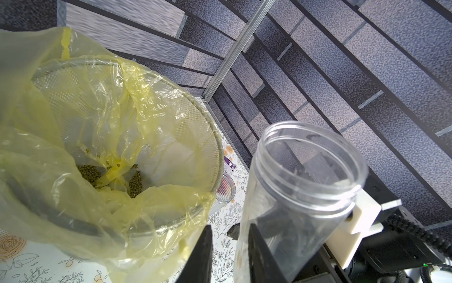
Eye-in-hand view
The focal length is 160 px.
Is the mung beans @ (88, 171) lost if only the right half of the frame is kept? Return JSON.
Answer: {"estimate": "yes"}
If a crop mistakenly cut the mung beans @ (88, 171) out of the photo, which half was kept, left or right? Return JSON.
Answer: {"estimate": "right"}
